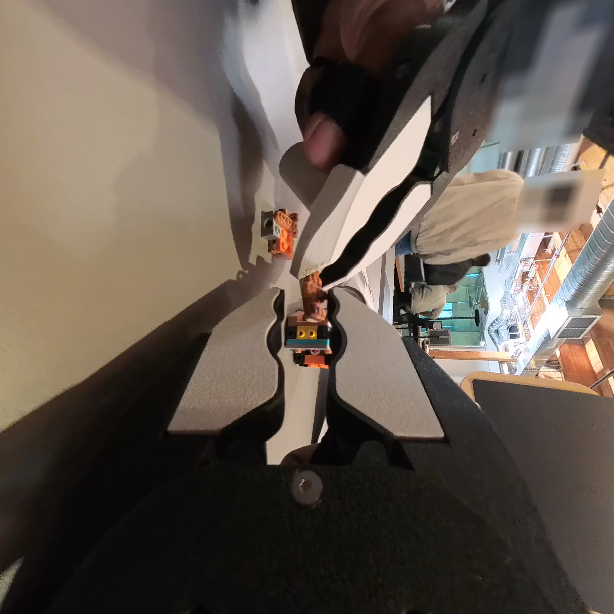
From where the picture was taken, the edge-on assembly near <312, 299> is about 0.134 metres away.
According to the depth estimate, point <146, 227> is 0.098 metres from the camera.
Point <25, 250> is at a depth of 0.068 metres.
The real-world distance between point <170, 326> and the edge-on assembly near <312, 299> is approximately 0.066 metres.
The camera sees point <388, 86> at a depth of 0.097 metres.
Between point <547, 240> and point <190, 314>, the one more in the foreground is point <190, 314>.
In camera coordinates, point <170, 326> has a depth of 0.105 metres.
